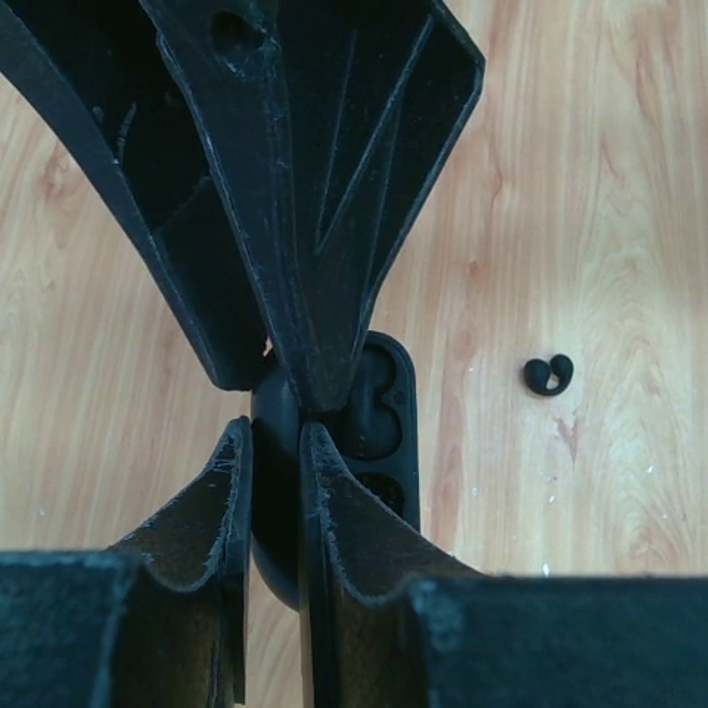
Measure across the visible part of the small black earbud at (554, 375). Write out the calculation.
Physical size ≈ 2.6 cm
Endpoints: (526, 381), (572, 372)
Size in pixels = √((572 - 526)² + (381 - 372)²) = 47 px
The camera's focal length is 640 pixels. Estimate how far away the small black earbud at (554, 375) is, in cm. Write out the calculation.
Depth = focal length · physical size / size in pixels = 640 · 2.6 / 47 = 35.4 cm
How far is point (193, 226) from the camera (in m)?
0.131
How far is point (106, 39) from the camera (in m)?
0.109
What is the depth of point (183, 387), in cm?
39.4
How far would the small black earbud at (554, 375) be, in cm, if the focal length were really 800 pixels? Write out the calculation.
Depth = focal length · physical size / size in pixels = 800 · 2.6 / 47 = 44.3 cm
